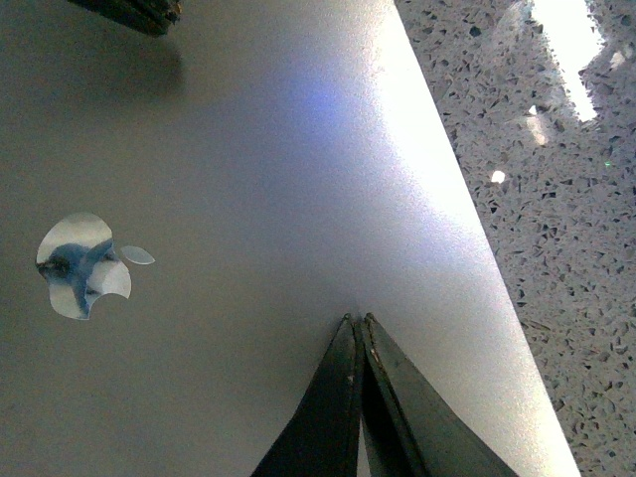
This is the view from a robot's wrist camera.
Seen from the camera, the surface at column 421, row 237 lies at a depth of 4.0 in.
Depth-wise, of the surface at column 499, row 395 and the surface at column 42, row 421, the nearer is the surface at column 499, row 395.
The surface at column 54, row 69 and the surface at column 499, row 395 are 6.0 in apart.
The distance between the camera and the surface at column 30, row 367 comes out to 5.1 in.
Looking through the camera, the surface at column 553, row 209 is about 4.0 in away.
In this image, the depth of the surface at column 54, row 69 is roughly 4.5 in.
The image puts the surface at column 505, row 168 at a depth of 4.0 in.
